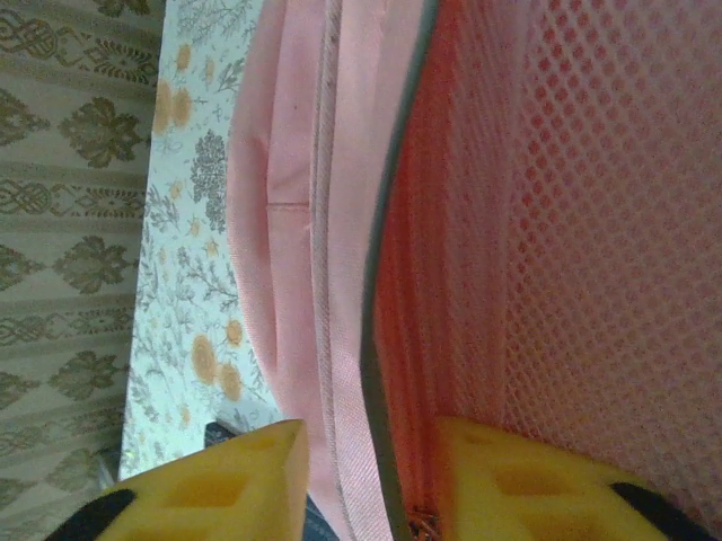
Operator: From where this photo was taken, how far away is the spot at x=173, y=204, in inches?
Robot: About 14.6 in from the camera.
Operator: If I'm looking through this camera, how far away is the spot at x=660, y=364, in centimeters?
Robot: 6.7 cm or so.
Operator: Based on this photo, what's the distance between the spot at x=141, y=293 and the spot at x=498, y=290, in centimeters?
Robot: 42.6 cm
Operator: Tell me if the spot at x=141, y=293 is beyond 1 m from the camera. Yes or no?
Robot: No.
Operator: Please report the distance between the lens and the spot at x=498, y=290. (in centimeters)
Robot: 8.6 cm, roughly.
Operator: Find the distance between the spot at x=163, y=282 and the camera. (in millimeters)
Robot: I'd say 395 mm.
